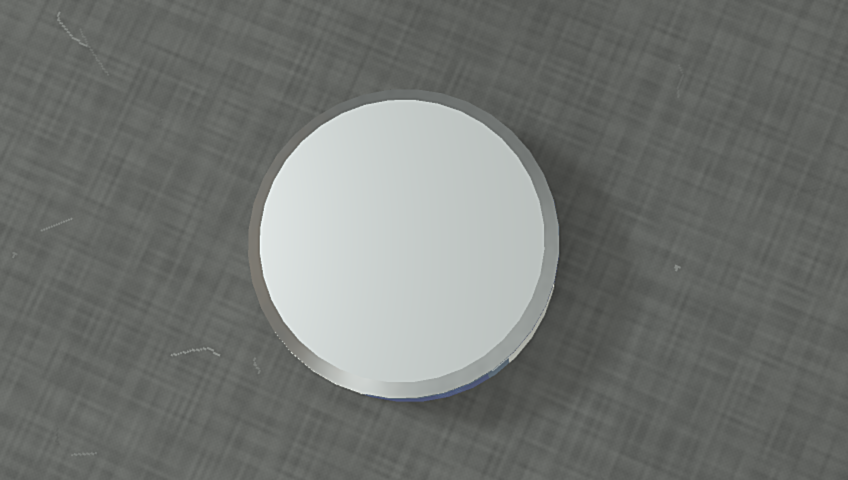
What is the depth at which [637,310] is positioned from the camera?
41.2 cm

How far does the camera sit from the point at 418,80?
42.6cm

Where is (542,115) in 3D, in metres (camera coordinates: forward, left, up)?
(0.422, -0.035, 0.037)

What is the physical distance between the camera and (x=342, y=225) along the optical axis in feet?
1.265

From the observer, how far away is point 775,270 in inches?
16.16

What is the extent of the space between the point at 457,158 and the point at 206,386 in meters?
0.102

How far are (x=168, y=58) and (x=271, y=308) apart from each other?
9.5cm

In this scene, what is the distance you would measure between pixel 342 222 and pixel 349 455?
72mm

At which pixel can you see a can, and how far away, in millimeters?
(404,245), 384 millimeters

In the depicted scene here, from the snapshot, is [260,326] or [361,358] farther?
[260,326]

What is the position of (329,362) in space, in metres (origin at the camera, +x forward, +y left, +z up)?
(0.380, 0.025, -0.033)

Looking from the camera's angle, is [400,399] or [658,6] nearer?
[400,399]

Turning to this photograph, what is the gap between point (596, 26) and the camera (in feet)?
1.394

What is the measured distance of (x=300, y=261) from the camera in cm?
38.5

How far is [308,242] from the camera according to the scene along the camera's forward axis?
386 mm

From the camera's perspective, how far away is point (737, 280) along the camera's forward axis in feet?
1.348

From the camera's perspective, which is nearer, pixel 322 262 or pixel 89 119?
pixel 322 262

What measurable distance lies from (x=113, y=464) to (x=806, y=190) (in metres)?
0.216
